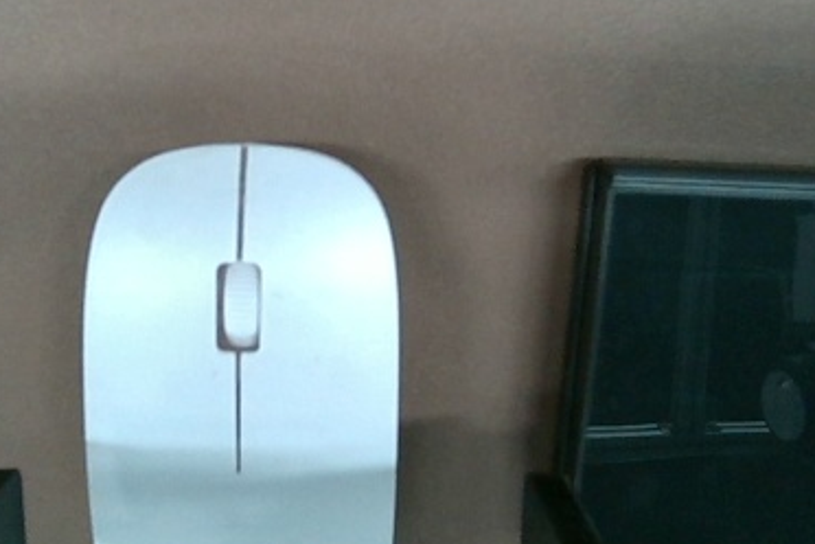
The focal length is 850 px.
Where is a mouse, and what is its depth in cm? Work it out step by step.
Location: (239, 310)
Edge pixels: (84, 408), (397, 408)
Apparent span = 397 - 84 = 313 px
Physical span ≈ 5.6 cm
Depth = focal length · physical span / apparent span = 850 · 5.6 / 313 = 15.2 cm
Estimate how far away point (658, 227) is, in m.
0.15
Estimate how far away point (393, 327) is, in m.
0.15
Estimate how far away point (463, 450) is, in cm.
17.5
